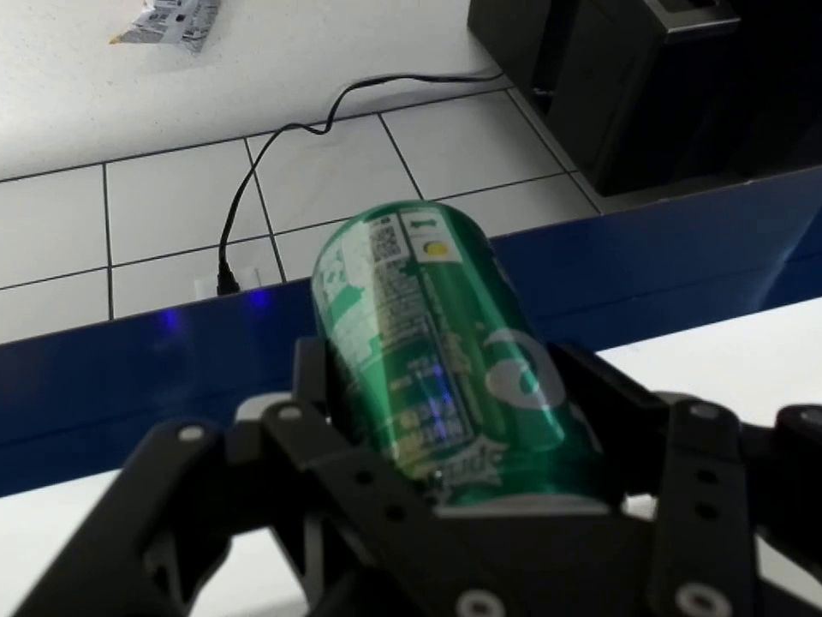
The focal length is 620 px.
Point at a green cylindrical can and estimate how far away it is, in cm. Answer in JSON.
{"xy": [484, 444], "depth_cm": 12.2}
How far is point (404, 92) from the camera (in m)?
0.918
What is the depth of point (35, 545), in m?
0.267
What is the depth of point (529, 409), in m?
0.126
